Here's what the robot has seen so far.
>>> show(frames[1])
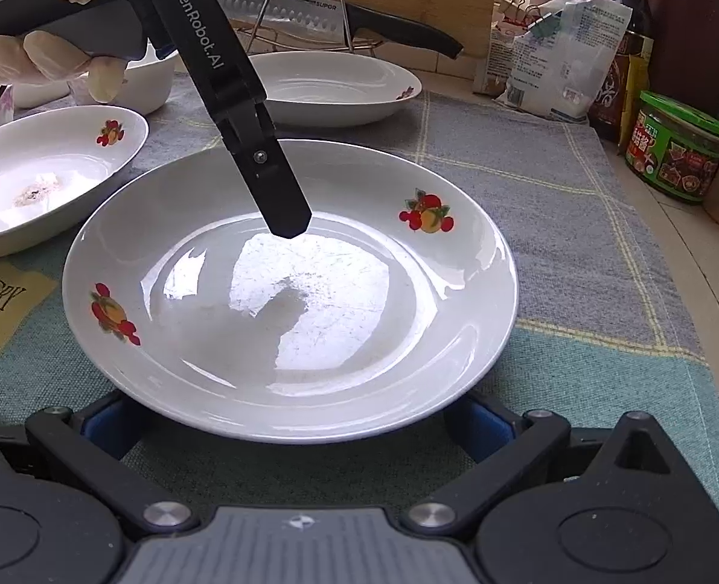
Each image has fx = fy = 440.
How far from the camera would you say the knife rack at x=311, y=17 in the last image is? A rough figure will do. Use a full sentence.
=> The knife rack at x=311, y=17 in the last image lies at roughly 42 cm from the camera.
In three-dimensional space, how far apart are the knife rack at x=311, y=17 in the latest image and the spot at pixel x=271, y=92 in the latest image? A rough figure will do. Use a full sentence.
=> Measured point to point, the knife rack at x=311, y=17 in the latest image and the spot at pixel x=271, y=92 in the latest image are 12 cm apart.
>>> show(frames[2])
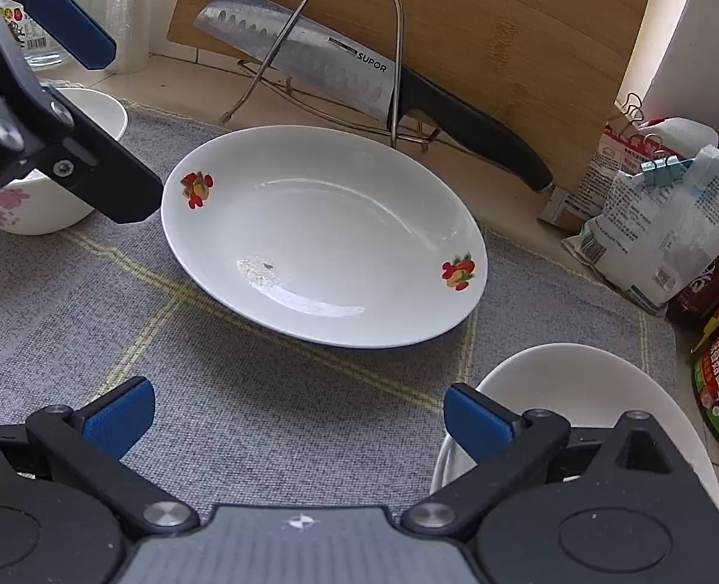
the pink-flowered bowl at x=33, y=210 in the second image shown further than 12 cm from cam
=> Yes
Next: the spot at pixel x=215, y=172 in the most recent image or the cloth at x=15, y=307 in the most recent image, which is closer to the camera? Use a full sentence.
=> Checking the spot at pixel x=215, y=172 in the most recent image against the cloth at x=15, y=307 in the most recent image, the one with less depth is the cloth at x=15, y=307 in the most recent image.
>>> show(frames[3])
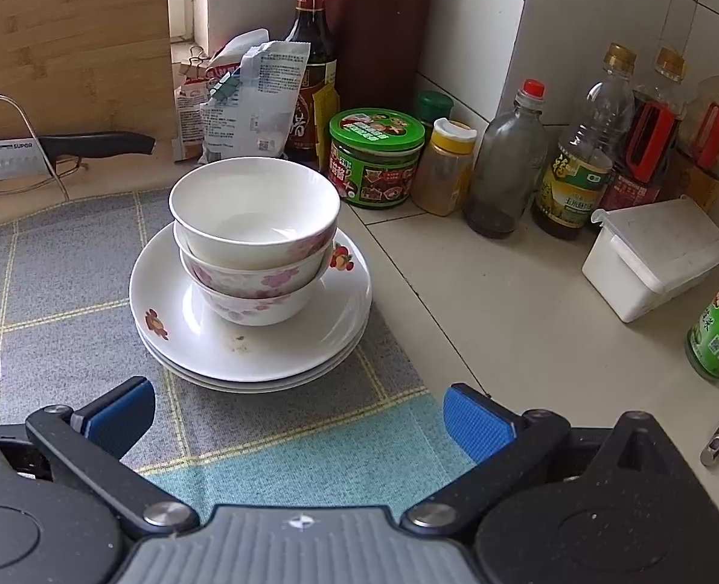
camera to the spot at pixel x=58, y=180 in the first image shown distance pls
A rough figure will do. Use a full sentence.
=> The depth of the spot at pixel x=58, y=180 in the first image shown is 24 cm.
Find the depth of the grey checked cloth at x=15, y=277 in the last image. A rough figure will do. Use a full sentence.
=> The grey checked cloth at x=15, y=277 in the last image sits 34 cm from the camera.
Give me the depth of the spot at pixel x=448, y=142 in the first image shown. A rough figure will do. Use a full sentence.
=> Looking through the camera, the spot at pixel x=448, y=142 in the first image shown is about 34 cm away.
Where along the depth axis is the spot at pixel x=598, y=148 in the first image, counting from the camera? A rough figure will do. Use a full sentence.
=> From the lens, the spot at pixel x=598, y=148 in the first image is about 37 cm away.
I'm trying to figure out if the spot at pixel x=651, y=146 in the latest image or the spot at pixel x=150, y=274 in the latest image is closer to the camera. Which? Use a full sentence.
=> Between the spot at pixel x=651, y=146 in the latest image and the spot at pixel x=150, y=274 in the latest image, the lens is nearest to the spot at pixel x=150, y=274 in the latest image.
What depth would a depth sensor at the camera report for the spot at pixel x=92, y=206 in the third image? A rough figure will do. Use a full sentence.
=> In camera coordinates, the spot at pixel x=92, y=206 in the third image has a depth of 42 cm.
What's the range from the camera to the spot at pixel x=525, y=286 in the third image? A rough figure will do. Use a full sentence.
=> The spot at pixel x=525, y=286 in the third image sits 44 cm from the camera.
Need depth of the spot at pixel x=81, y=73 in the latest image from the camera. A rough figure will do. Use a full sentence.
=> Seen from the camera, the spot at pixel x=81, y=73 in the latest image lies at a depth of 36 cm.
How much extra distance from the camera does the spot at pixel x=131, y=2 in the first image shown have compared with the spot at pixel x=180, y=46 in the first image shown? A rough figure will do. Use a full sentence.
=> Compared with the spot at pixel x=180, y=46 in the first image shown, the spot at pixel x=131, y=2 in the first image shown is farther from the lens by 2 cm.
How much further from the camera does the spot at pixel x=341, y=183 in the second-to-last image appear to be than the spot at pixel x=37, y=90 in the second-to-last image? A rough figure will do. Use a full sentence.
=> How much farther the spot at pixel x=341, y=183 in the second-to-last image is than the spot at pixel x=37, y=90 in the second-to-last image from the camera: 23 cm.
